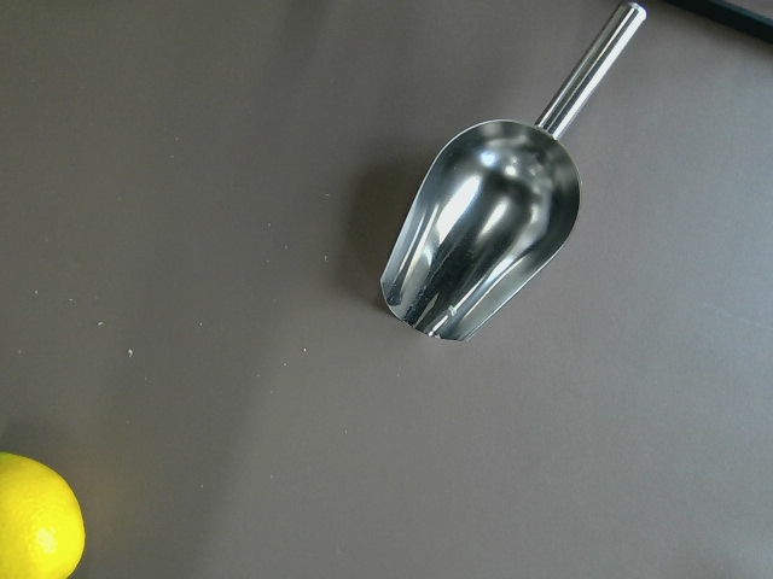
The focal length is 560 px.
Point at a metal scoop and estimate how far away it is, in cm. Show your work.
Position in the image: (492, 214)
Edges: (460, 133), (579, 193)
Size in the image = √((579 − 460)² + (193 − 133)²) = 133 px
Real size ≈ 8.2 cm
Distance = focal length × real size ÷ size in the image = 560 × 8.2 ÷ 133 = 34.5 cm
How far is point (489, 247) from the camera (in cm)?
35.8
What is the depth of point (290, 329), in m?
0.37
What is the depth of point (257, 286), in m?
0.37
